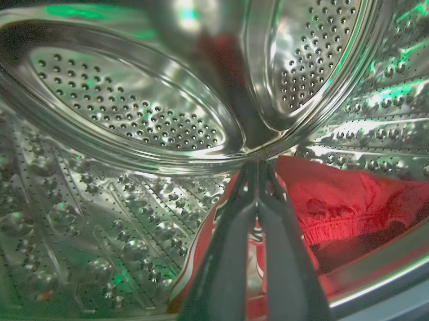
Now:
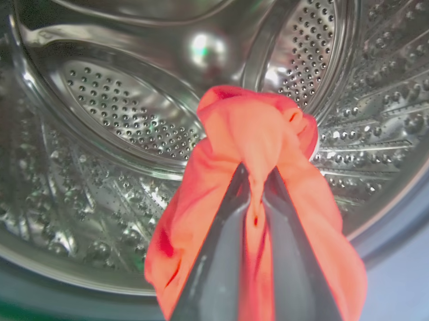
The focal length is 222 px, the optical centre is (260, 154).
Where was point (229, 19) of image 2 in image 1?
out of view
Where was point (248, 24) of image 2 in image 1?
out of view
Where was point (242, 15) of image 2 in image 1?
out of view
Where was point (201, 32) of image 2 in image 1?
out of view
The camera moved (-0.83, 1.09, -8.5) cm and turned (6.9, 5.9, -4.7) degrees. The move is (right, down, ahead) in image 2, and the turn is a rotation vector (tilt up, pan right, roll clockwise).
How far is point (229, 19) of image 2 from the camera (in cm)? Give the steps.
Match in image 1: out of view, so can't triangulate
Depth ≈ 34.7 cm
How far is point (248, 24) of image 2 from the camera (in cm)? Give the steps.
Match in image 1: out of view, so can't triangulate
Depth ≈ 35.9 cm
